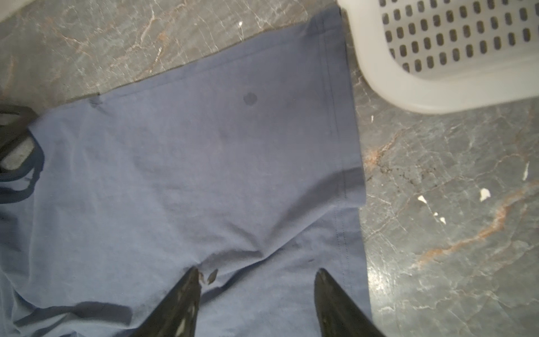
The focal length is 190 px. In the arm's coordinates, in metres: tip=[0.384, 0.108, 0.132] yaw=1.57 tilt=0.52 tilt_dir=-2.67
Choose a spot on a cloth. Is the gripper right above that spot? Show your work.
Cloth: pixel (201, 167)
Spot straight below the gripper: (286, 215)
Error right in the picture ≈ -0.103 m
Error up in the picture ≈ 0.049 m
Picture right, in the arm's axes = (cos(yaw), sin(yaw)) = (cos(1.57), sin(1.57)) = (0.001, 1.000)
Picture up, in the arm's axes = (-sin(yaw), cos(yaw)) = (-1.000, 0.001)
Move = error right × picture right + error up × picture up = -0.103 × (0.001, 1.000) + 0.049 × (-1.000, 0.001) = (-0.049, -0.103) m
Target = tip + move = (0.384, 0.108) + (-0.049, -0.103) = (0.335, 0.005) m
Distance to move = √((-0.049)² + (-0.103)²) = 0.114 m
Lined up (within 0.02 m)? 0.114 ≥ 0.02, so no
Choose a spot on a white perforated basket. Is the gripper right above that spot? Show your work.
White perforated basket: pixel (448, 55)
Spot straight below the gripper: (286, 215)
Error right in the picture ≈ 0.145 m
Error up in the picture ≈ 0.140 m
Picture right, in the arm's axes = (cos(yaw), sin(yaw)) = (cos(1.57), sin(1.57)) = (0.001, 1.000)
Picture up, in the arm's axes = (-sin(yaw), cos(yaw)) = (-1.000, 0.001)
Move = error right × picture right + error up × picture up = 0.145 × (0.001, 1.000) + 0.140 × (-1.000, 0.001) = (-0.140, 0.145) m
Target = tip + move = (0.384, 0.108) + (-0.140, 0.145) = (0.244, 0.253) m
Distance to move = √((-0.140)² + 0.145²) = 0.202 m
Lined up (within 0.02 m)? 0.202 ≥ 0.02, so no
